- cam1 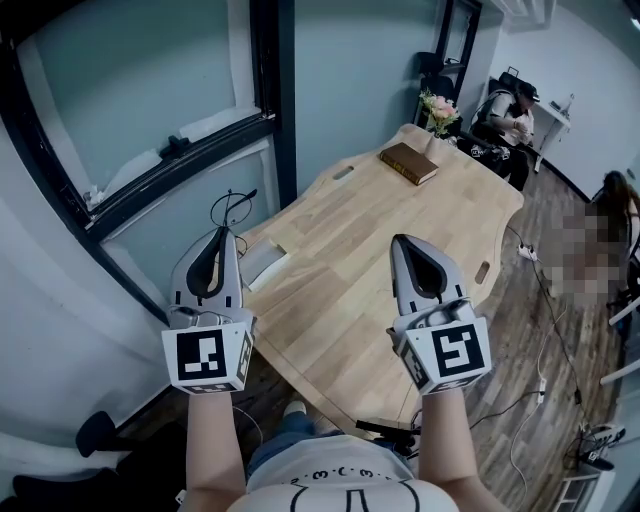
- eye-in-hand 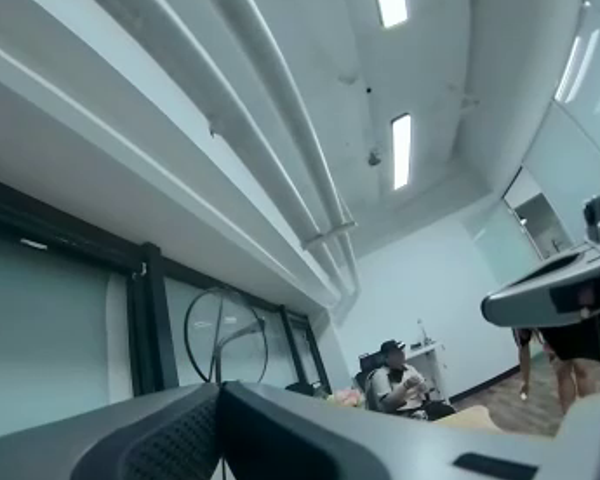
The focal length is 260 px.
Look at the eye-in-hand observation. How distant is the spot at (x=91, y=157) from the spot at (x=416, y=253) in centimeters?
My estimate is 432 cm.

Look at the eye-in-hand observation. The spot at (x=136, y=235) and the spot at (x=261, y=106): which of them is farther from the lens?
the spot at (x=261, y=106)

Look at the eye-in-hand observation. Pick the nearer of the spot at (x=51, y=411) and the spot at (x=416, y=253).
I'd say the spot at (x=51, y=411).

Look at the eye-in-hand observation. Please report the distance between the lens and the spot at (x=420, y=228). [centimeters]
Roughly 429 cm from the viewpoint.

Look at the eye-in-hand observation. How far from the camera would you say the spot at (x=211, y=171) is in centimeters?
Maybe 104 cm.

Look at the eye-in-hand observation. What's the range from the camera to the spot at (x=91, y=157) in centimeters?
It's 52 cm away.

